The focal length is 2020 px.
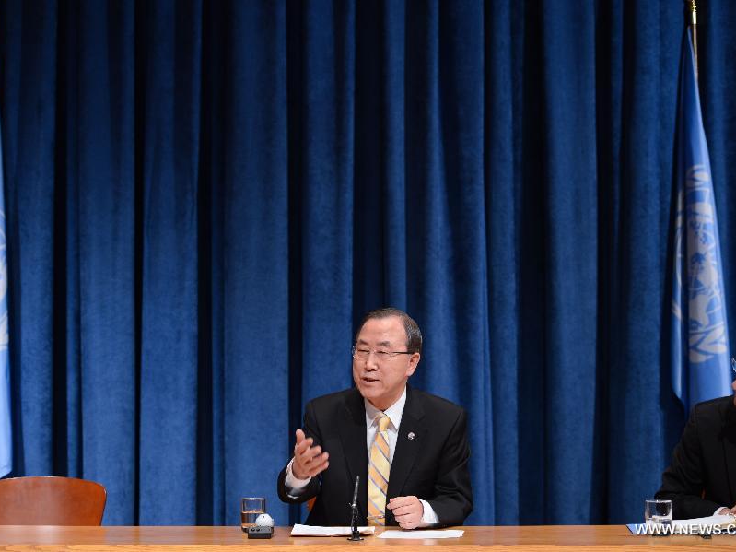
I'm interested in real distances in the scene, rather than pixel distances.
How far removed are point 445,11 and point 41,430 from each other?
270 cm

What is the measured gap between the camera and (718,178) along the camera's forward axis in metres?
9.46

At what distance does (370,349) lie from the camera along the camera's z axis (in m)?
6.64

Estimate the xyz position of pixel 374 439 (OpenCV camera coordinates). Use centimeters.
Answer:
(2, 54, 663)

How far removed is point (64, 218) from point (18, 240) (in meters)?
0.32

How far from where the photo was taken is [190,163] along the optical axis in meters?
9.19

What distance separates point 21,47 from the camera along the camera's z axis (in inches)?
368

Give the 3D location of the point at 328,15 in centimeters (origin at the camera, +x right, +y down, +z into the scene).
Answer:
(-18, -121, 935)

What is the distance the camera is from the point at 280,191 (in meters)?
9.16

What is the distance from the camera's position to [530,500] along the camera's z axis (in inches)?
377

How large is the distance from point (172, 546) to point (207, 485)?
14.2 feet

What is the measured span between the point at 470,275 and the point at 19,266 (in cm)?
206

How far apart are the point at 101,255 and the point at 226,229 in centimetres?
57

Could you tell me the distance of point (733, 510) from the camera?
6.00 meters

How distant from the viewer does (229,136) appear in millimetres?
9240

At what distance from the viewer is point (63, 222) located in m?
9.50

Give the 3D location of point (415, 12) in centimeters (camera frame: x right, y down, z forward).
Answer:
(22, -123, 947)

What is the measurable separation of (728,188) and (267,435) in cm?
245
